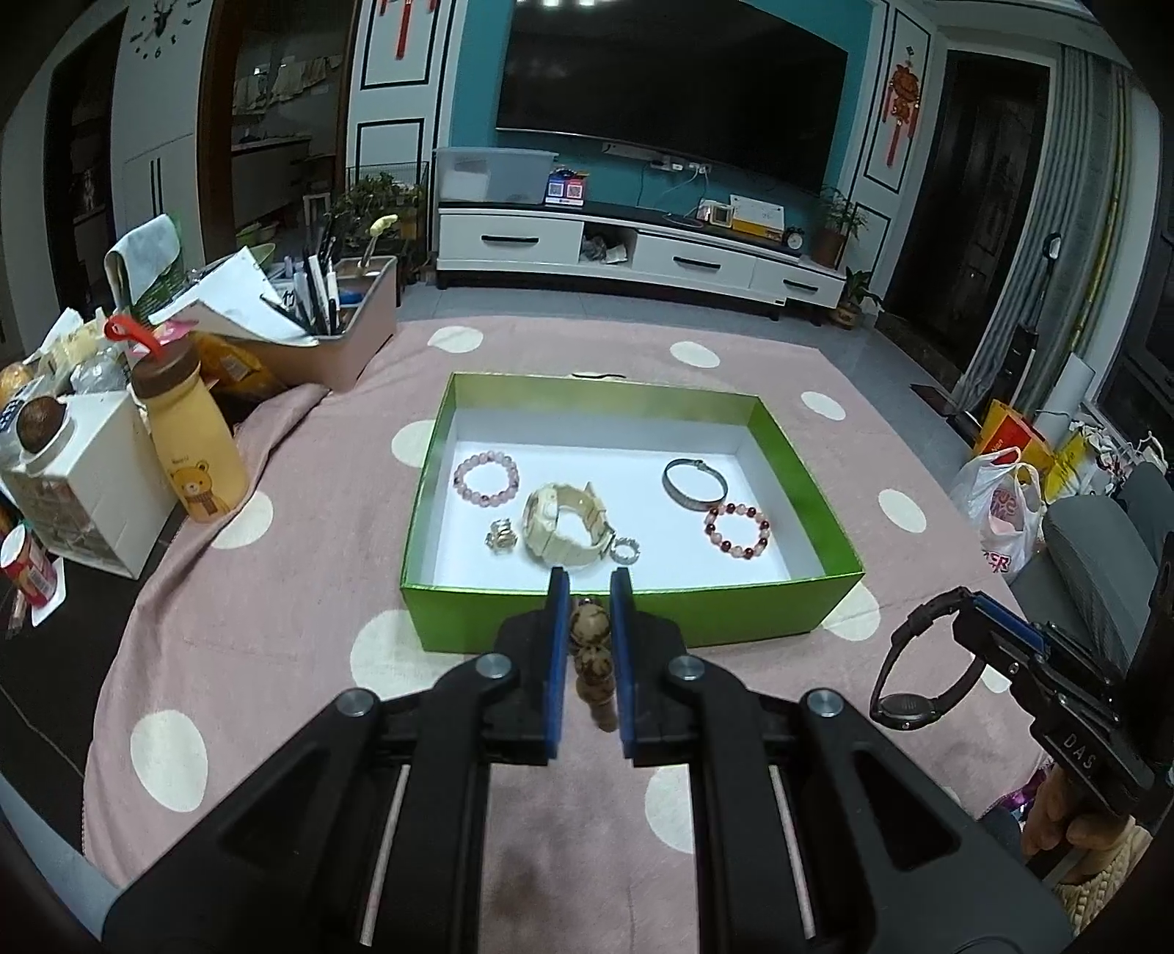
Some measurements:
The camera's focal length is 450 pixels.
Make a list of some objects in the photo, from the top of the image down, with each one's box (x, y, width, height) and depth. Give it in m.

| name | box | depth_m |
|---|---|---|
| white box | [731, 194, 54, 47] | 1.969 |
| green box | [401, 374, 463, 279] | 0.204 |
| cream wristwatch | [522, 483, 117, 84] | 0.295 |
| silver ring | [485, 518, 33, 35] | 0.305 |

